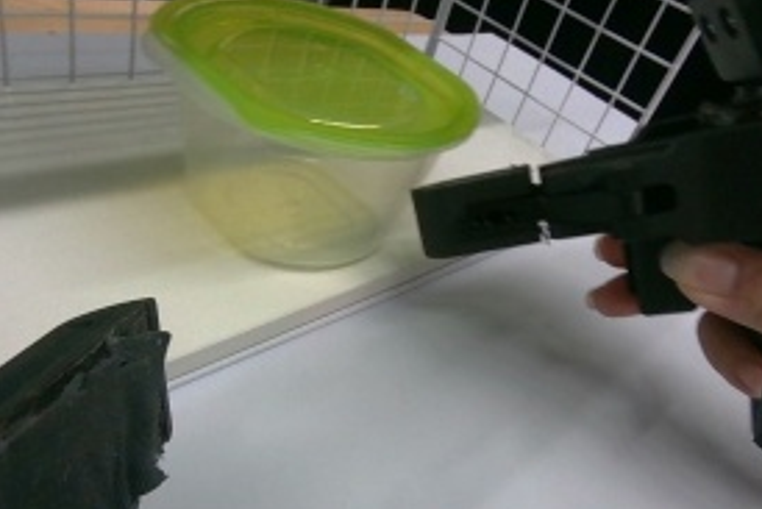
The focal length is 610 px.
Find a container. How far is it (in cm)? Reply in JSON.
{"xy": [312, 123], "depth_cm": 16.9}
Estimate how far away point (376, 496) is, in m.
0.175
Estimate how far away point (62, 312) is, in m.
0.170
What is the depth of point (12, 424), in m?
0.055
